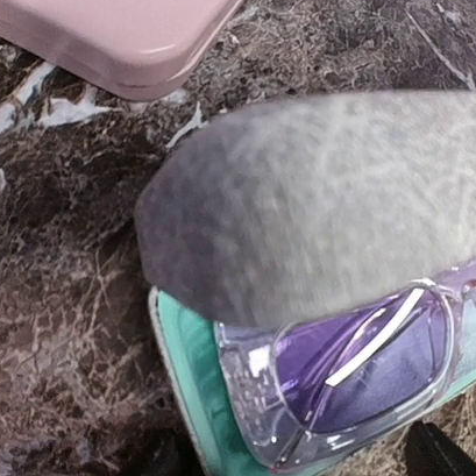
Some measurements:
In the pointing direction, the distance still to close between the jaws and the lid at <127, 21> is 30 mm.
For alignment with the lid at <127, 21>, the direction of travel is left.
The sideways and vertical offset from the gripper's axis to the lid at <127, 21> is 41 mm to the left and 100 mm up.
